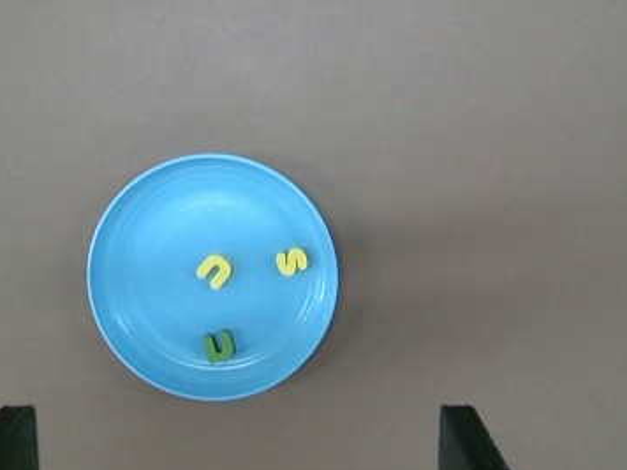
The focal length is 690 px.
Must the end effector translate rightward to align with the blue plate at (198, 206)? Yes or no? no
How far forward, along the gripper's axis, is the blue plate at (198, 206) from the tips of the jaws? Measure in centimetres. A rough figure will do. 39
